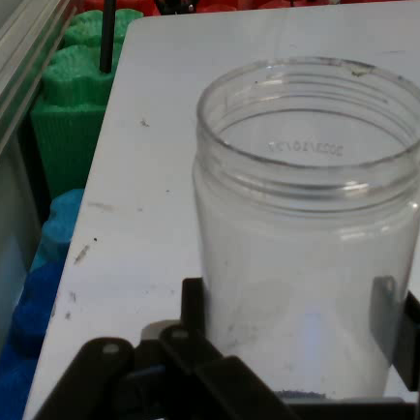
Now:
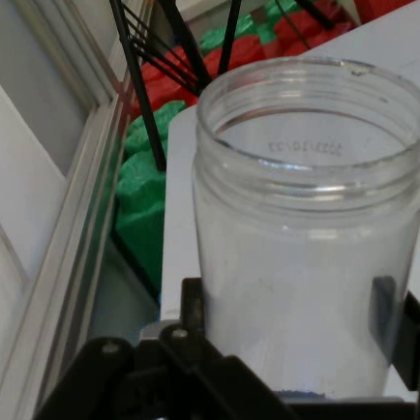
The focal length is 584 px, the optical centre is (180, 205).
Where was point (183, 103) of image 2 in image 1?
[141, 14]
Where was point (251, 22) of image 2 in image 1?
out of view
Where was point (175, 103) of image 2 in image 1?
[133, 12]
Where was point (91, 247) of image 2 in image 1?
[4, 118]
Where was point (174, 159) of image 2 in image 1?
[127, 59]
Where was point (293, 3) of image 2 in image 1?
out of view
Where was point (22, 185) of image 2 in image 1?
out of view
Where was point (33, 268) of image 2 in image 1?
out of view
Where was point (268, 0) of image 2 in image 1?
out of view
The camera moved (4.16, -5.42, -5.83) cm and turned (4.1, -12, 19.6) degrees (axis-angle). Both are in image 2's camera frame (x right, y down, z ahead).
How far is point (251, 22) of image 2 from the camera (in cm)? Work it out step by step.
Same point in image 1: out of view, so can't triangulate
Estimated depth ≈ 118.4 cm
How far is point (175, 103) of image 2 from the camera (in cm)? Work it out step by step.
Same point in image 1: (133, 12)
Lens distortion: small
With the camera's turn undone = (133, 12) rotated by (-4.1, 12, -19.6) degrees = (199, 63)
Disparity in y = 63 − 103 = -40 px
Pixels from centre = 63 − 205 = -142 px
Depth = (focal length × move down − pixels from centre × move ahead) / disparity = (584 × (-5.42) − (-142) × (-5.83)) / (-40) = (-3165.28 − 827.86) / (-40) = -3993.14 / (-40) = 99.8 cm
